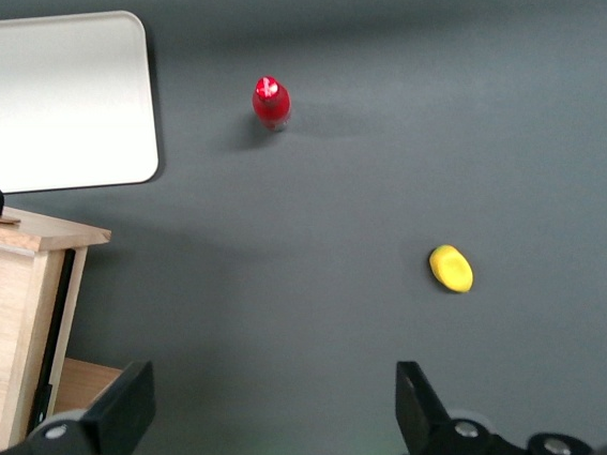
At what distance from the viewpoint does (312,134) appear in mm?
685

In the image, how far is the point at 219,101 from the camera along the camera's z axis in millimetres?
673

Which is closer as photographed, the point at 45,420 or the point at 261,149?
the point at 45,420

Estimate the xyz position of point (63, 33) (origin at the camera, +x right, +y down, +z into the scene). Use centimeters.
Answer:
(-38.6, -31.2, 65.1)

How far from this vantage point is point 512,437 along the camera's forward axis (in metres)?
0.75

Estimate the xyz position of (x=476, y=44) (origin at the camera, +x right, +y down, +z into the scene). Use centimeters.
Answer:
(28.7, -30.3, 68.2)

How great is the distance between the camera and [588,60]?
692 mm

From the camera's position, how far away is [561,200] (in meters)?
0.71

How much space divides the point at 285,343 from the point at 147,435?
29.6cm

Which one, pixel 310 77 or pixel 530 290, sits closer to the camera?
pixel 310 77

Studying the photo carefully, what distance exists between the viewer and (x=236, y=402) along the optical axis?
71.9 cm

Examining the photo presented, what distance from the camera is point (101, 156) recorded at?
0.67 m

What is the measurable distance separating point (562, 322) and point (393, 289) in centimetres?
31.0

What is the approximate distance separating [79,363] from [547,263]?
2.708ft

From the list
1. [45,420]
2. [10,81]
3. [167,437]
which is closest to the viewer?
[45,420]

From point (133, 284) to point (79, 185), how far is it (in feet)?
0.61

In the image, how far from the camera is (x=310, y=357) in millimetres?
718

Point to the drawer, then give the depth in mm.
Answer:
(3, 291), 480 mm
